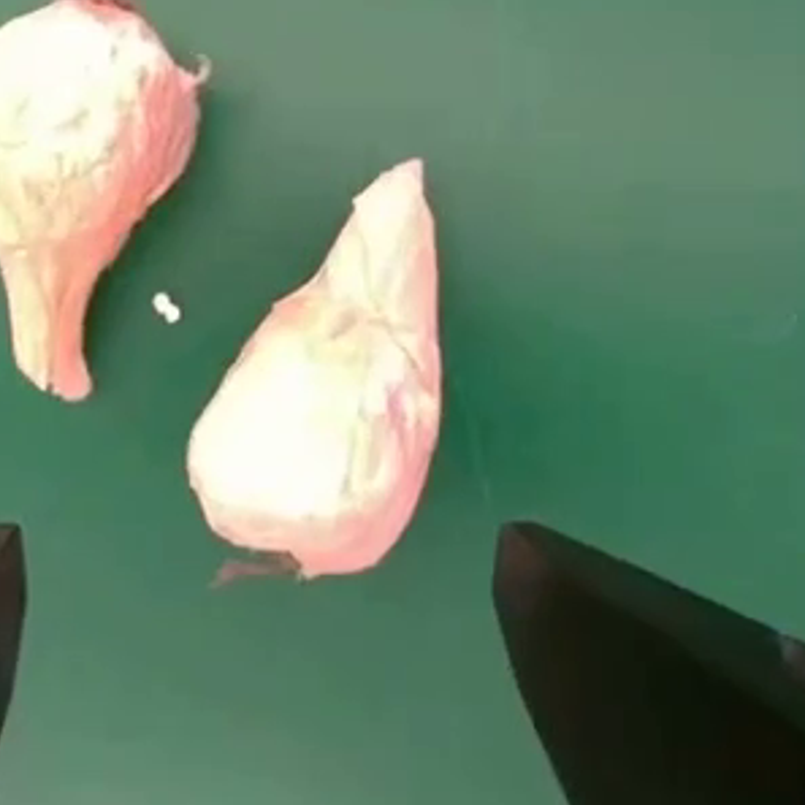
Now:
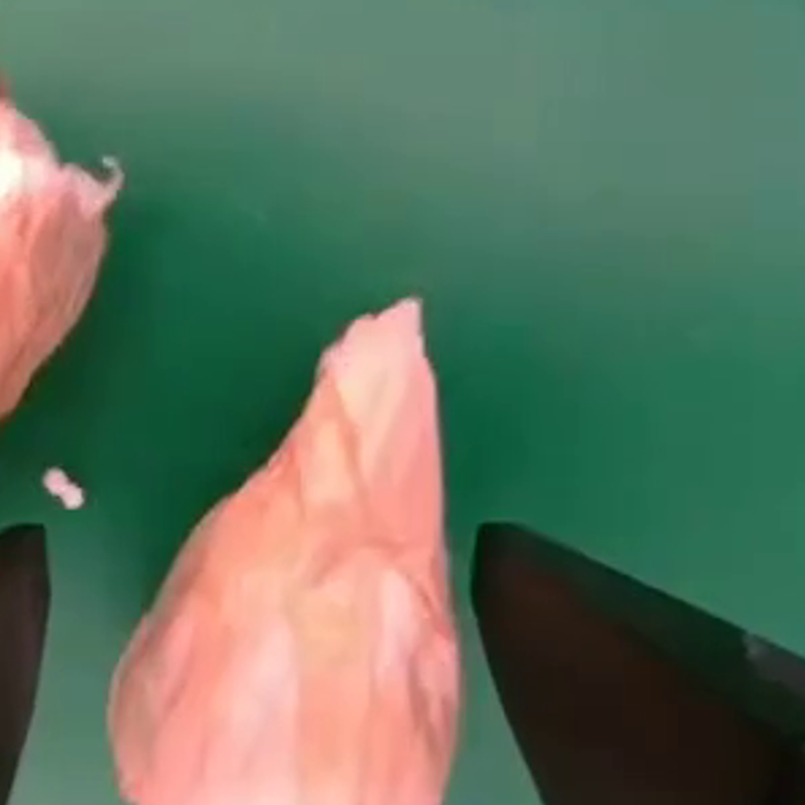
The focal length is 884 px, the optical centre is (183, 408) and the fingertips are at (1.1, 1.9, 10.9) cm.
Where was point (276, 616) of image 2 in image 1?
[299, 357]
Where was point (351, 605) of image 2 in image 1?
[353, 352]
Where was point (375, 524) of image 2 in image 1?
[378, 311]
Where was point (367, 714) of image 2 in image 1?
[356, 417]
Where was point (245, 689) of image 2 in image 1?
[272, 399]
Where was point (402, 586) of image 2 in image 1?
[396, 352]
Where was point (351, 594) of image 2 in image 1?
[354, 347]
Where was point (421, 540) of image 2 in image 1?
[414, 328]
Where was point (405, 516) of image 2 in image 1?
[400, 309]
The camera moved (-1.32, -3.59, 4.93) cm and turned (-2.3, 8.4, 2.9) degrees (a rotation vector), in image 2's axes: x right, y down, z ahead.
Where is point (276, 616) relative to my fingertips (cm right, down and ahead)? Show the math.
Match in image 1: (299, 357)
Lens distortion: small
With the camera's turn undone = (299, 357) rotated by (2.3, -8.4, -2.9) degrees = (165, 319)
Disparity in y = 319 − 616 = -297 px
Pixels from centre = 319 − 408 = -89 px
Depth = (focal length × move down − pixels from centre × move ahead) ÷ disparity = (884 × (-3.59) − (-89) × 4.93) ÷ (-297) = (-3173.56 − (-438.77)) ÷ (-297) = -2734.79 ÷ (-297) = 9.2 cm
Right of the camera = (x − centre x) × depth ÷ focal length = (276 − 183) × 9.2 ÷ 884 = 1.0 cm
Down from the camera = (y − centre y) × depth ÷ focal length = (616 − 408) × 9.2 ÷ 884 = 2.2 cm
Offset = (right, down, depth) − fingertips = (1.0, 2.2, 9.2) − (1.1, 1.9, 10.9) = (-0.1, 0.3, -1.7) cm
Is that point where the fingertips would close? yes
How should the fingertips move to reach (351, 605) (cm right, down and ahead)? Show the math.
Match in image 1: (353, 352)
Lens distortion: small
With the camera's turn undone = (353, 352) rotated by (2.3, -8.4, -2.9) degrees = (218, 312)
Disparity in y = 312 − 605 = -293 px
Pixels from centre = 312 − 408 = -96 px
Depth = (focal length × move down − pixels from centre × move ahead) ÷ disparity = (884 × (-3.59) − (-96) × 4.93) ÷ (-293) = (-3173.56 − (-473.28)) ÷ (-293) = -2700.28 ÷ (-293) = 9.2 cm
Right of the camera = (x − centre x) × depth ÷ focal length = (351 − 183) × 9.2 ÷ 884 = 1.7 cm
Down from the camera = (y − centre y) × depth ÷ focal length = (605 − 408) × 9.2 ÷ 884 = 2.1 cm
Offset = (right, down, depth) − fingertips = (1.7, 2.1, 9.2) − (1.1, 1.9, 10.9) = (0.6, 0.2, -1.7) cm
Is that point where the fingertips would close? yes
